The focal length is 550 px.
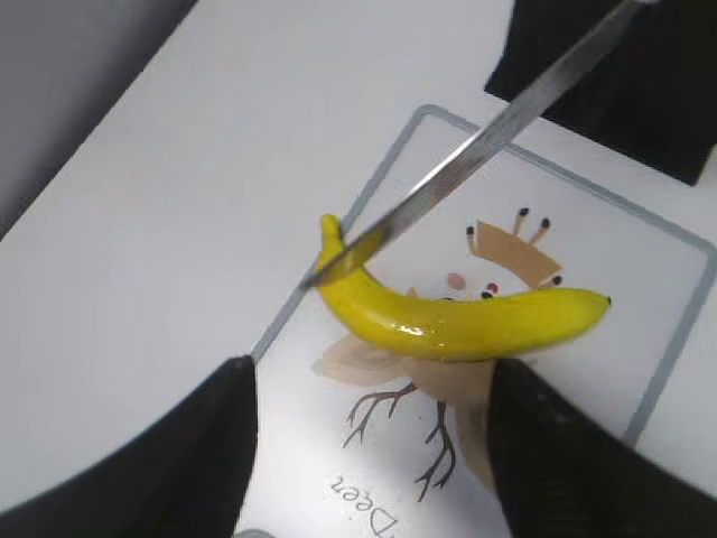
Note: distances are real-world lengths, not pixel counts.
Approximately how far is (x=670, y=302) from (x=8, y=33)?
0.453 metres

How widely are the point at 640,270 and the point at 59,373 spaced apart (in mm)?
383

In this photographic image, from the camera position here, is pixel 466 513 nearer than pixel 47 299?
Yes

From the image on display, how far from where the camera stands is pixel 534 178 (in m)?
0.375

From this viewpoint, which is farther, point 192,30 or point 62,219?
point 192,30

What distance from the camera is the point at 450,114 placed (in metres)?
0.391

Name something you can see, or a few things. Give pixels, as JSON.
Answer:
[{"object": "blade", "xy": [471, 157]}]

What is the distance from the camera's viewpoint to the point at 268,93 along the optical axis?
1.364 ft

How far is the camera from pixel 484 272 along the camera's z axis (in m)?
0.357

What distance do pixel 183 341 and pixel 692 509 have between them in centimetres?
34.0

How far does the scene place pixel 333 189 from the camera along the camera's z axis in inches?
15.31

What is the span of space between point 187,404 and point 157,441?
0.012 meters

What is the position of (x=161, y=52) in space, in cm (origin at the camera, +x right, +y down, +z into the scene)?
(-15.6, -15.6, 43.3)

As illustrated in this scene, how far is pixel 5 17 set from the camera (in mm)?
349

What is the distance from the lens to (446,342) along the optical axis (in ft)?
1.028

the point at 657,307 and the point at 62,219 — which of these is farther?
the point at 62,219

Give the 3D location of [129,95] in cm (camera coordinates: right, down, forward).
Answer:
(-17.8, -12.0, 42.4)

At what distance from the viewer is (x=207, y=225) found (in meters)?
0.388
